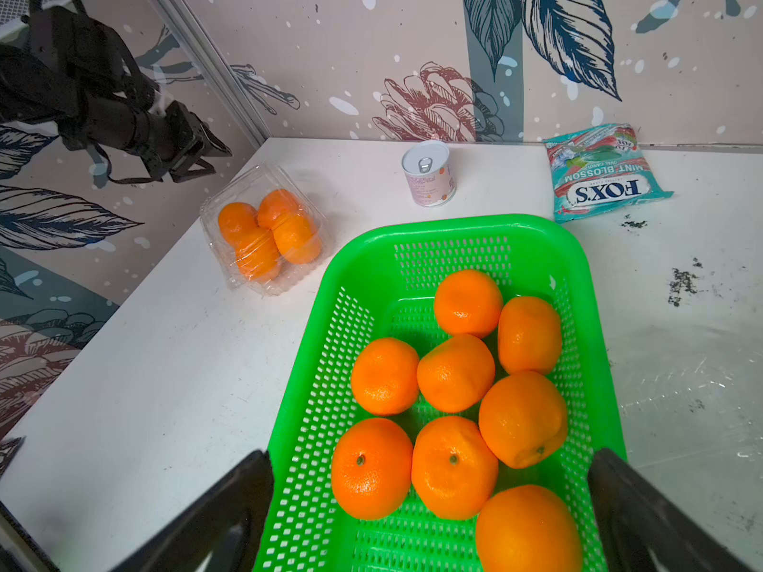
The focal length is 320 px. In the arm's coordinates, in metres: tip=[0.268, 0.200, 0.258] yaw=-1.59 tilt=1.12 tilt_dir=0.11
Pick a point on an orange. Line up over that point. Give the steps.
Orange: pixel (526, 537)
Where the gripper would land: (491, 509)
Error right in the picture ≈ 0.022 m
Error up in the picture ≈ -0.016 m
Picture right, in the arm's axes = (cos(yaw), sin(yaw)) = (cos(-1.59), sin(-1.59)) = (-0.019, -1.000)
Picture up, in the arm's axes = (-sin(yaw), cos(yaw)) = (1.000, -0.019)
Move = error right × picture right + error up × picture up = 0.022 × (-0.019, -1.000) + (-0.016) × (1.000, -0.019) = (-0.016, -0.022) m
Goal = tip + move = (0.268, 0.200) + (-0.016, -0.022) = (0.252, 0.178) m
Length of the move = √((-0.016)² + (-0.022)²) = 0.027 m
Already lined up (within 0.02 m)? 0.027 ≥ 0.02, so no
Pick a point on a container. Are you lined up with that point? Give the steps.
Container: pixel (291, 247)
Where the gripper would land: (491, 509)
Error right in the picture ≈ -0.253 m
Error up in the picture ≈ 0.291 m
Picture right, in the arm's axes = (cos(yaw), sin(yaw)) = (cos(-1.59), sin(-1.59)) = (-0.019, -1.000)
Picture up, in the arm's axes = (-sin(yaw), cos(yaw)) = (1.000, -0.019)
Move = error right × picture right + error up × picture up = -0.253 × (-0.019, -1.000) + 0.291 × (1.000, -0.019) = (0.296, 0.247) m
Goal = tip + move = (0.268, 0.200) + (0.296, 0.247) = (0.564, 0.447) m
Length of the move = √(0.296² + 0.247²) = 0.386 m
Lined up (within 0.02 m)? 0.386 ≥ 0.02, so no
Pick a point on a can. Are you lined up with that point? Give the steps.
Can: pixel (424, 161)
Where the gripper would land: (491, 509)
Error right in the picture ≈ -0.057 m
Error up in the picture ≈ 0.405 m
Picture right, in the arm's axes = (cos(yaw), sin(yaw)) = (cos(-1.59), sin(-1.59)) = (-0.019, -1.000)
Picture up, in the arm's axes = (-sin(yaw), cos(yaw)) = (1.000, -0.019)
Move = error right × picture right + error up × picture up = -0.057 × (-0.019, -1.000) + 0.405 × (1.000, -0.019) = (0.406, 0.049) m
Goal = tip + move = (0.268, 0.200) + (0.406, 0.049) = (0.674, 0.249) m
Length of the move = √(0.406² + 0.049²) = 0.409 m
Lined up (within 0.02 m)? 0.409 ≥ 0.02, so no
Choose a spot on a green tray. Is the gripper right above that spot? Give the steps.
Green tray: pixel (386, 272)
Where the gripper would land: (491, 509)
Error right in the picture ≈ -0.103 m
Error up in the picture ≈ 0.223 m
Picture right, in the arm's axes = (cos(yaw), sin(yaw)) = (cos(-1.59), sin(-1.59)) = (-0.019, -1.000)
Picture up, in the arm's axes = (-sin(yaw), cos(yaw)) = (1.000, -0.019)
Move = error right × picture right + error up × picture up = -0.103 × (-0.019, -1.000) + 0.223 × (1.000, -0.019) = (0.225, 0.099) m
Goal = tip + move = (0.268, 0.200) + (0.225, 0.099) = (0.493, 0.299) m
Length of the move = √(0.225² + 0.099²) = 0.246 m
Lined up (within 0.02 m)? 0.246 ≥ 0.02, so no
